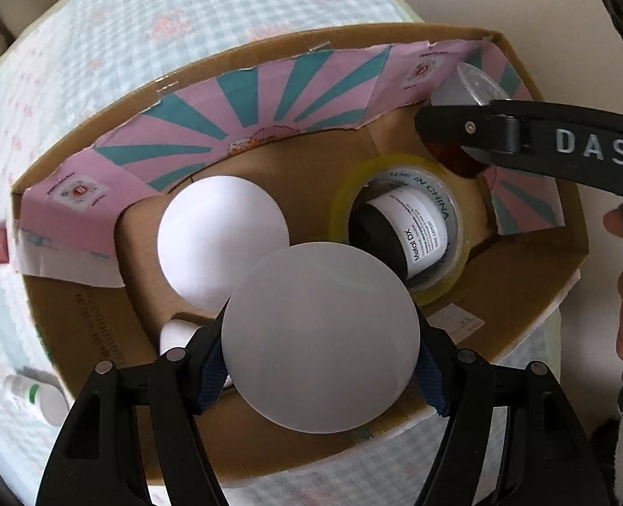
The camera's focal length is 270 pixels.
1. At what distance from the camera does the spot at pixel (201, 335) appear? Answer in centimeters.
9.2 centimeters
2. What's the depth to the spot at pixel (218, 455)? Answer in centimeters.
10.3 centimeters
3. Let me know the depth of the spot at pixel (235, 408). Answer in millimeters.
143 millimeters
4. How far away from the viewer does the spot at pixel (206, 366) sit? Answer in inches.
3.0 inches
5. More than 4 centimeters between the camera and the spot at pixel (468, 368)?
yes
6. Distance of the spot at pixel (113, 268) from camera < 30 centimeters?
yes
